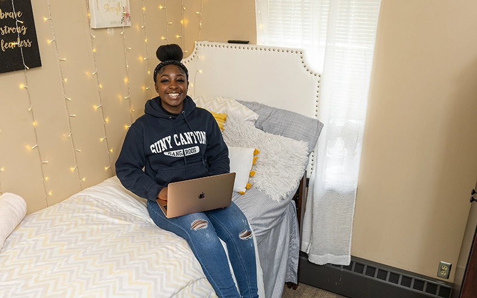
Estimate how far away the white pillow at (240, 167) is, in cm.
201.2
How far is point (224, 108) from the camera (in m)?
2.244
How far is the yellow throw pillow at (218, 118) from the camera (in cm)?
216.4
